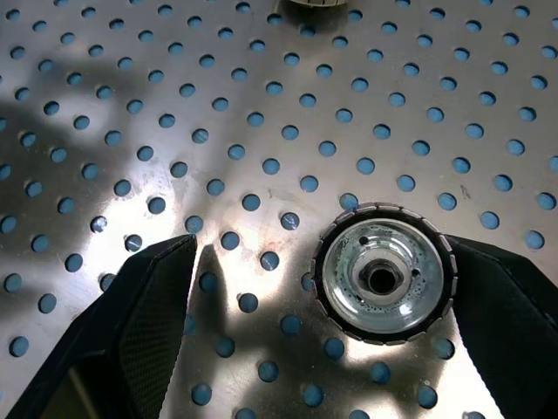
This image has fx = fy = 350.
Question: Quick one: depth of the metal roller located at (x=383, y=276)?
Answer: Close to 8.7 cm.

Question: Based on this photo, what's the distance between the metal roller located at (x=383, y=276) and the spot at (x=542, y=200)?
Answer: 7.6 cm or so.

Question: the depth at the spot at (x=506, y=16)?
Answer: Around 14.4 cm.

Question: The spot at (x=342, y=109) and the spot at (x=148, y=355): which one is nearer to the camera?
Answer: The spot at (x=148, y=355) is nearer the lens.

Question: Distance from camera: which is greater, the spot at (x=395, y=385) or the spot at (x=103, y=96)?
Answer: The spot at (x=103, y=96) is more distant.

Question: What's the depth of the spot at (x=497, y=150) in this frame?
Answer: 12.5 cm or so.

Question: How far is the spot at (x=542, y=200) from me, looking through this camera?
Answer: The spot at (x=542, y=200) sits about 11.9 cm away.

